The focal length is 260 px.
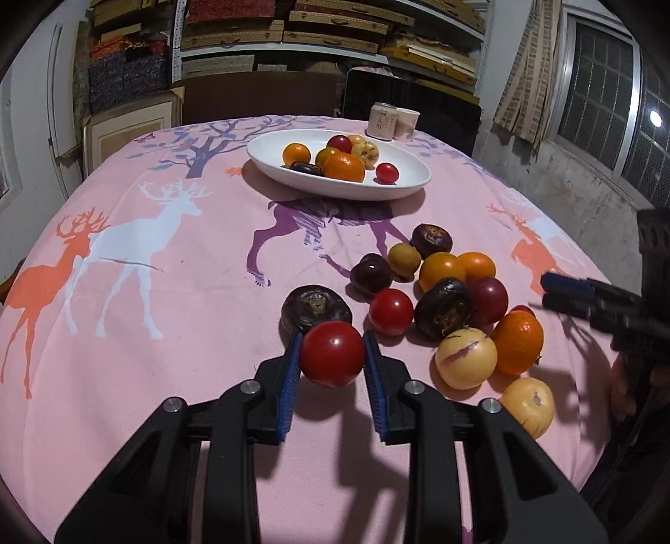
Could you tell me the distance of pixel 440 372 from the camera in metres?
0.136

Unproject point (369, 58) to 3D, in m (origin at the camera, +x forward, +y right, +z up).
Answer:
(1.063, 0.221, 1.237)

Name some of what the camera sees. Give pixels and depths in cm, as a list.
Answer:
- white oval dish (413, 174): 34.1 cm
- red tomato (333, 353): 10.1 cm
- counter (176, 317): 14.6 cm
- dark purple fruit (315, 309): 14.7 cm

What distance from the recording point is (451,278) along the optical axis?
0.509 feet

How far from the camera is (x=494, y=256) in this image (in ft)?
0.814

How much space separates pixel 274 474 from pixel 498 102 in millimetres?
2046

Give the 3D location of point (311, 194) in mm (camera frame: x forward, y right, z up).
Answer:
(284, -23, 93)

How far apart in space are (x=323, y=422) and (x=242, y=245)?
0.501ft

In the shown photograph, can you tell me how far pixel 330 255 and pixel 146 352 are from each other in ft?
0.519

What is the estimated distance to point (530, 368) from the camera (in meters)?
0.146

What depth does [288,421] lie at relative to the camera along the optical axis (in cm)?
7.4

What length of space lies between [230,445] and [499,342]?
0.522 feet

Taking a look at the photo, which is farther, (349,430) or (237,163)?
(237,163)

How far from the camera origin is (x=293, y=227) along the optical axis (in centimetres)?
23.5

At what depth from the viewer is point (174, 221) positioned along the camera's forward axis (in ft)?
0.714

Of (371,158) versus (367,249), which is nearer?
(367,249)

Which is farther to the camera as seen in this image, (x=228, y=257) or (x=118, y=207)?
(x=118, y=207)

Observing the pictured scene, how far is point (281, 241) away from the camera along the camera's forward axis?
219mm
